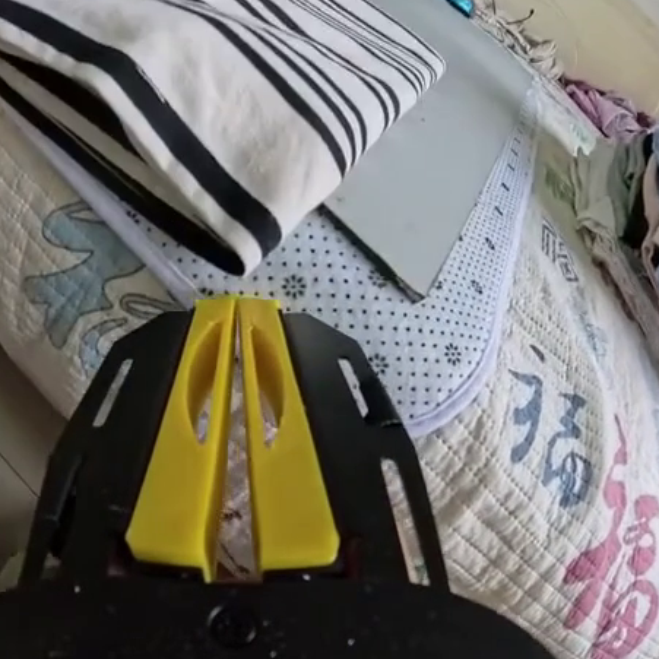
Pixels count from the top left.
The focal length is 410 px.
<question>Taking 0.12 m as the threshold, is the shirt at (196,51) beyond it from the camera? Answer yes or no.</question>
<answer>yes</answer>
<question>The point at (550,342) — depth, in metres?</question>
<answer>0.351 m.</answer>
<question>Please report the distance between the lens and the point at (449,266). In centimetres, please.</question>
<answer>Close to 27.9 cm.</answer>
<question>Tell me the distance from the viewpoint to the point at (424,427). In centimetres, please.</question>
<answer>Looks like 22.0 cm.</answer>
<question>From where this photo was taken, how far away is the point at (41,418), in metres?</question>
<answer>Maybe 0.579 m.</answer>
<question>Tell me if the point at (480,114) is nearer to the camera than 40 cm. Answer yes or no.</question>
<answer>no</answer>
